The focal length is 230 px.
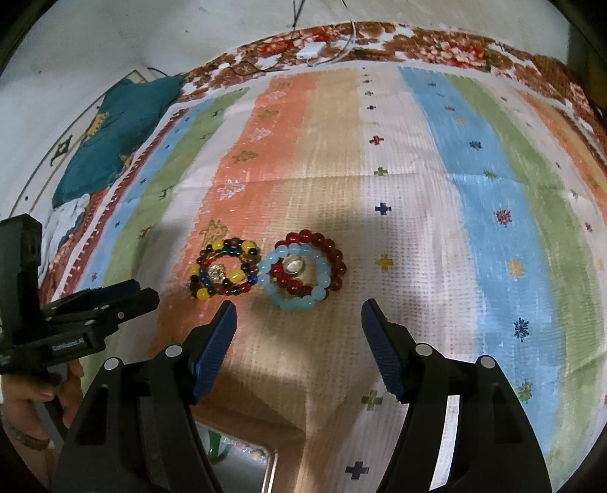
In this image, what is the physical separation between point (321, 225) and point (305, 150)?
0.131 m

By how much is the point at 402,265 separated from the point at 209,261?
0.641ft

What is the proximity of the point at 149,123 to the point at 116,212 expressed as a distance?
383mm

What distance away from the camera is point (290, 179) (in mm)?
277

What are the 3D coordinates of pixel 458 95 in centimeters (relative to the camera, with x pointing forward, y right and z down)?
(30.5, 30.7, -30.2)

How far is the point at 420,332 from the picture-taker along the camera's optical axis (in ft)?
0.510

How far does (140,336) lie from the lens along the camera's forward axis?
21.1 centimetres

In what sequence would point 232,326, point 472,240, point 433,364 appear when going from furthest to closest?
1. point 472,240
2. point 232,326
3. point 433,364

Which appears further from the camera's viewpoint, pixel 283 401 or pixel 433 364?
pixel 283 401

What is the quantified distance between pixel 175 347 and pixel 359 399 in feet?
0.438

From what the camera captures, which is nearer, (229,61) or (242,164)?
(242,164)

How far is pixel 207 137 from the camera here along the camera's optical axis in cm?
40.3

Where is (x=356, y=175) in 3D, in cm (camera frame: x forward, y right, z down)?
(25.2, 6.1, -8.3)

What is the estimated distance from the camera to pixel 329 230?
227mm

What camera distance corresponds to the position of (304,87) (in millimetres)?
419

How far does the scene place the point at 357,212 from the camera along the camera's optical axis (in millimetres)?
227

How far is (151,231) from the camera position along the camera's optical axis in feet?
0.981
